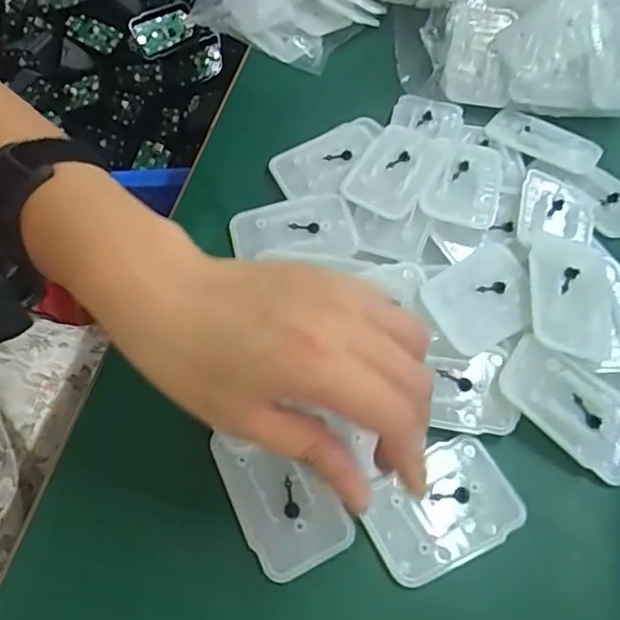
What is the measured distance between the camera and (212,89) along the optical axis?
1.922ft

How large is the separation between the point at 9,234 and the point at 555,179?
309mm

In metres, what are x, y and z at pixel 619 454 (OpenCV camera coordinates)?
(0.140, 0.064, 0.300)

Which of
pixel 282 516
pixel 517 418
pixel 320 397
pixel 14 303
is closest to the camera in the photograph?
pixel 320 397

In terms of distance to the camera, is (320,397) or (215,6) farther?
(215,6)

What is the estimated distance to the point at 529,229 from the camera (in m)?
0.343

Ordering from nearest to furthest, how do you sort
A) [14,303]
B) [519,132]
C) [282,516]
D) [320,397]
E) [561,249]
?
1. [320,397]
2. [14,303]
3. [282,516]
4. [561,249]
5. [519,132]

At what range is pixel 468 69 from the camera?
395 millimetres

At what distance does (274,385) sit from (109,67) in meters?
0.502

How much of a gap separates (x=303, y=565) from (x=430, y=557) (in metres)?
0.055

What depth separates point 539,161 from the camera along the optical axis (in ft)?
1.251

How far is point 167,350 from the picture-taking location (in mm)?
209

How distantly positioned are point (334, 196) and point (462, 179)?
0.249ft

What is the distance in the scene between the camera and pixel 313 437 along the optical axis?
8.75 inches

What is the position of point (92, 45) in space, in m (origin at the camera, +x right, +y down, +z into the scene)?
(-0.227, -0.278, 0.569)

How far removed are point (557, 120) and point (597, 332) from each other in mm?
164

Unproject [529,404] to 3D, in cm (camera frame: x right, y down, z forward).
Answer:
(10.0, 4.2, 29.7)

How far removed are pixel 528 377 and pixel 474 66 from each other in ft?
0.699

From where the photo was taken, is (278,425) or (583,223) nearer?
(278,425)

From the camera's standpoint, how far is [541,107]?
1.319 ft

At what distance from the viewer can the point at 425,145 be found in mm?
359

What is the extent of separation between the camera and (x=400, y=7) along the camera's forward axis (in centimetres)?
44.9
